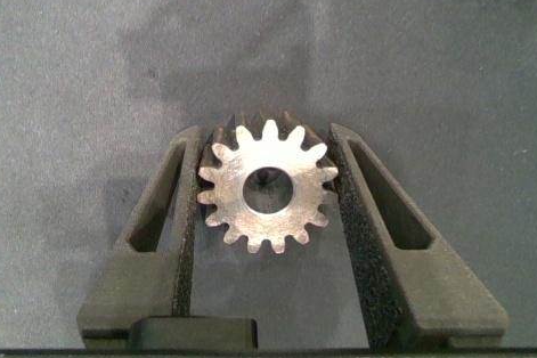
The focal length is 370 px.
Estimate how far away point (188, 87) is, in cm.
12.3
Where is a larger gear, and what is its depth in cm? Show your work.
Position in the image: (267, 156)
Edges: (267, 116), (267, 238)
Apparent size = 238 - 116 = 122 px
True size ≈ 3.6 cm
Depth = focal length * true size / apparent size = 370 * 3.6 / 122 = 10.9 cm
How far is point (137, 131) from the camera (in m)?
0.128
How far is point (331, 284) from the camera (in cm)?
14.6
